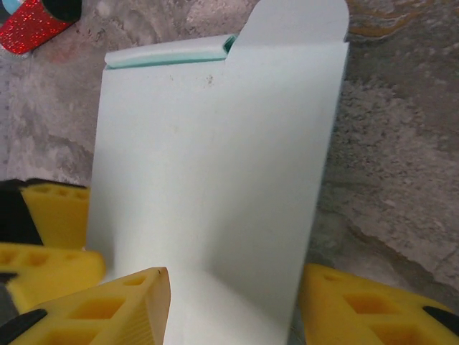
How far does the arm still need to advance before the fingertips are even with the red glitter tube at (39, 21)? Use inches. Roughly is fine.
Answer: Looks like 11 in.
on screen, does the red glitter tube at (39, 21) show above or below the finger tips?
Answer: In the picture, the red glitter tube at (39, 21) is above the finger tips.
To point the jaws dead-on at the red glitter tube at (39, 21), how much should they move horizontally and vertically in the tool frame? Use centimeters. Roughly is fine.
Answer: Go 21 cm to the left and 9 cm up.
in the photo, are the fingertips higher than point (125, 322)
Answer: Yes.
